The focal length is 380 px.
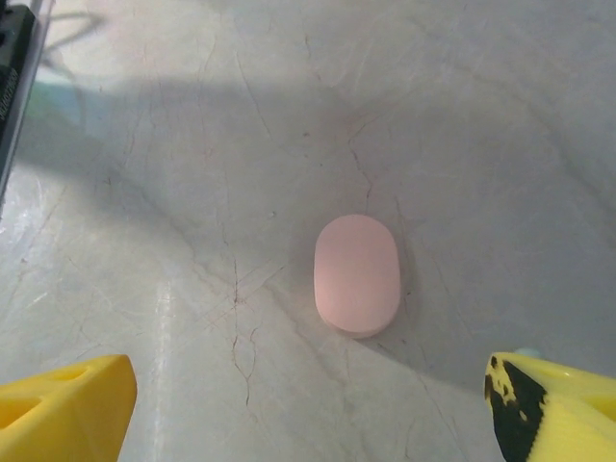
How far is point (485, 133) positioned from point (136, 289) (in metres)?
0.23

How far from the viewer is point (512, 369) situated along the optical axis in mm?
81

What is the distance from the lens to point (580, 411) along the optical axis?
63mm

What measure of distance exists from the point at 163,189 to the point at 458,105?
0.648 ft

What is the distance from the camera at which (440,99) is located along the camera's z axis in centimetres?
24.9

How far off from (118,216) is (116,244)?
20 millimetres

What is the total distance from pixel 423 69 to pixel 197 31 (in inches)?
6.97

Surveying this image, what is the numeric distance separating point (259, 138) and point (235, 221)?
62mm

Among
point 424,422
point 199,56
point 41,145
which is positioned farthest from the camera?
point 199,56

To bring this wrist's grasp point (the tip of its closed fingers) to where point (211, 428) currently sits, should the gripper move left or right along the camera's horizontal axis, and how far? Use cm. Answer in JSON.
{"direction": "left", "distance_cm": 4.5}

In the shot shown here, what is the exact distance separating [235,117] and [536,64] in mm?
208

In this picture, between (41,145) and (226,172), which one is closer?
(226,172)

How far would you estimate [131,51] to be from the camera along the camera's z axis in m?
0.29

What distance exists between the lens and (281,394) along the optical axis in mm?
181

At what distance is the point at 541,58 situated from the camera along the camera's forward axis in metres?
0.26

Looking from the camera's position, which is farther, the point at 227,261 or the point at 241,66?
the point at 241,66

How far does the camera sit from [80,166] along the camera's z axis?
0.25 meters

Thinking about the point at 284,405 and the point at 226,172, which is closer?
the point at 284,405

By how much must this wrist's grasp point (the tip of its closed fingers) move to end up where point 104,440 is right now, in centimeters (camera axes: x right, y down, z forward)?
(-4.4, 1.0, -1.2)

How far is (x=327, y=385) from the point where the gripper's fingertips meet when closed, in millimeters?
97

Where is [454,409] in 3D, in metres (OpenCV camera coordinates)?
(0.070, 0.081, 0.172)

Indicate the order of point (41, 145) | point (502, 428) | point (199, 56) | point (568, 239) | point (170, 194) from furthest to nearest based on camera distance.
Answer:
point (199, 56)
point (41, 145)
point (170, 194)
point (568, 239)
point (502, 428)

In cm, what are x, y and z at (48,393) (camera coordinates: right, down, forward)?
(-4.8, 3.0, 7.1)

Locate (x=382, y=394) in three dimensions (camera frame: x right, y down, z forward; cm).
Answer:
(3.7, 7.6, 17.8)

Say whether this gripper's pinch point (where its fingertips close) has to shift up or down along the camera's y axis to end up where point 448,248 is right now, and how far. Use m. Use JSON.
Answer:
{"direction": "up", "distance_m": 0.026}

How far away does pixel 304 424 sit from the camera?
6.88 inches

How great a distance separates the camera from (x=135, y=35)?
30.0cm
